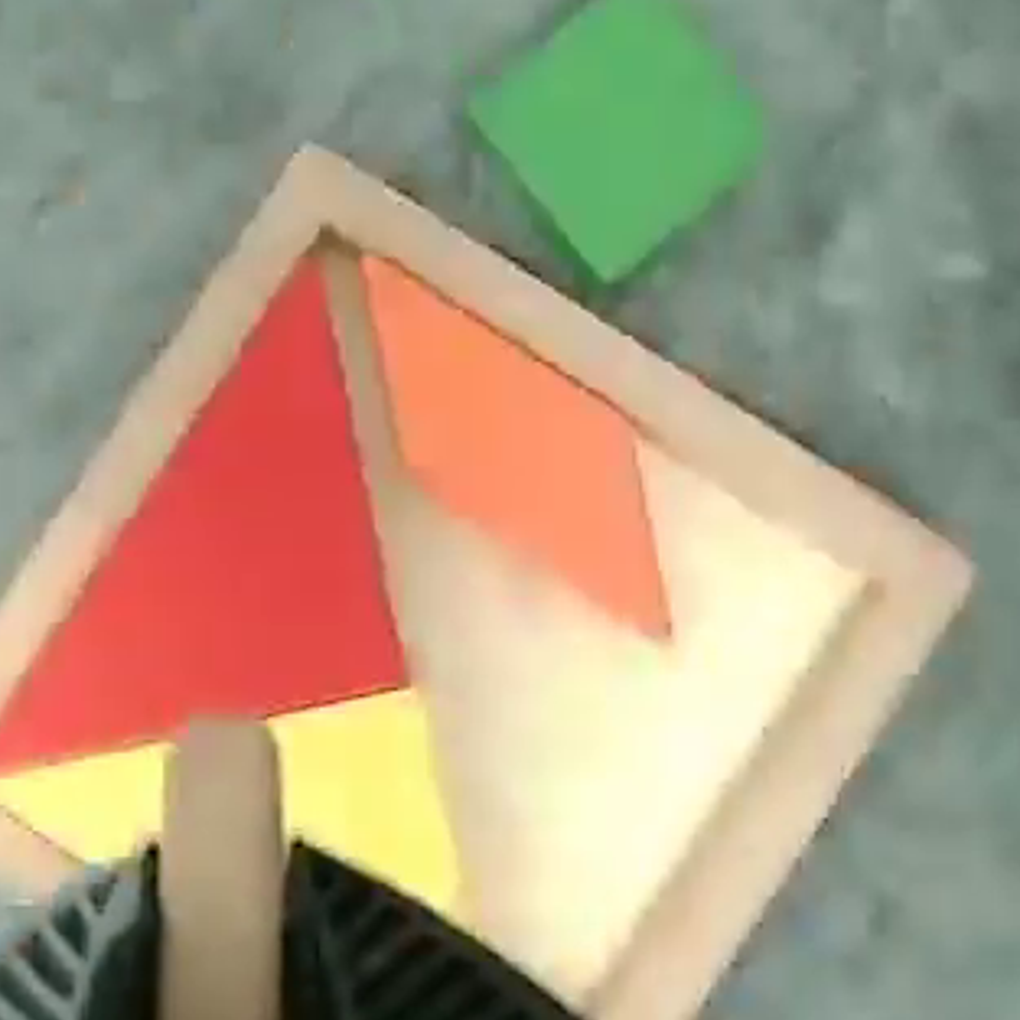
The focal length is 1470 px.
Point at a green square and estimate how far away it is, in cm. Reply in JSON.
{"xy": [624, 122], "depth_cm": 23.0}
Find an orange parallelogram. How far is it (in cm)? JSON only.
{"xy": [516, 438], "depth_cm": 22.9}
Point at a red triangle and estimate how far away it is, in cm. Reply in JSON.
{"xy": [233, 565], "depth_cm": 23.0}
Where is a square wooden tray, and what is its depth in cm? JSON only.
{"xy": [822, 790], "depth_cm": 22.2}
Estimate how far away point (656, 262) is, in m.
0.237
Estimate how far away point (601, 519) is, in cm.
22.8
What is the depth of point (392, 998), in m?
0.105
